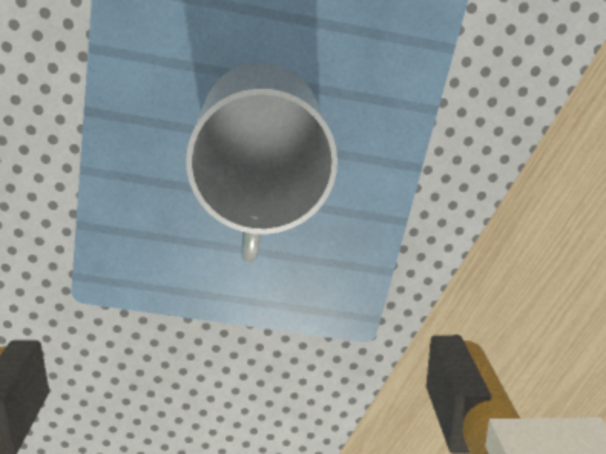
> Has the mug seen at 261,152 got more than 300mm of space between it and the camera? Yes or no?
yes
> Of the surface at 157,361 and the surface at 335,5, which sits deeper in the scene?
the surface at 157,361
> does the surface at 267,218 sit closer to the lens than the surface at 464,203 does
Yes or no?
yes
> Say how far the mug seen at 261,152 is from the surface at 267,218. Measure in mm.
86mm
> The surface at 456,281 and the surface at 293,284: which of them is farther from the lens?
the surface at 456,281
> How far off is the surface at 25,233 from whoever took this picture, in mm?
453mm
